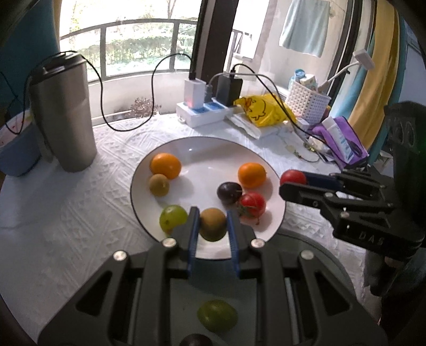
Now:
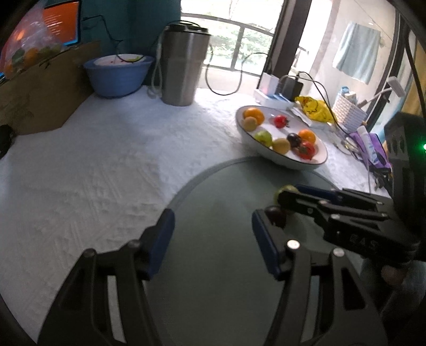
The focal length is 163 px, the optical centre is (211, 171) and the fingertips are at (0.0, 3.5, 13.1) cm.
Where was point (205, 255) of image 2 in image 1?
out of view
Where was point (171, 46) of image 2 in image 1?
[40, 105]
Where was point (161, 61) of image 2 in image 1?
[38, 126]
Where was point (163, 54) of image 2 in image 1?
[36, 117]
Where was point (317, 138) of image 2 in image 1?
[268, 165]
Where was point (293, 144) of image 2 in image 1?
[229, 202]
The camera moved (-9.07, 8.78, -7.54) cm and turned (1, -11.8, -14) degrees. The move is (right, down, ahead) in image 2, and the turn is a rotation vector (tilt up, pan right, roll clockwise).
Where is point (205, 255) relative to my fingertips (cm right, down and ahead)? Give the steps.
Match in image 1: out of view, so can't triangulate
Estimated depth ≈ 12.4 cm
Right of the camera ≈ -0.5 cm
Down from the camera ≈ 7.1 cm
Offset = (right, down, depth) - fingertips = (-0.5, 7.1, 12.4) - (0.0, 3.5, 13.1) = (-0.5, 3.6, -0.7) cm
Between the fingers? no
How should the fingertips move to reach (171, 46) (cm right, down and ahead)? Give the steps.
Match in image 1: (40, 105)
Lens distortion: too large to triangulate
Estimated depth ≈ 20.8 cm
Right of the camera ≈ -6.6 cm
Down from the camera ≈ -20.9 cm
Offset = (right, down, depth) - fingertips = (-6.6, -20.9, 20.8) - (0.0, 3.5, 13.1) = (-6.6, -24.4, 7.7) cm
Between the fingers? no
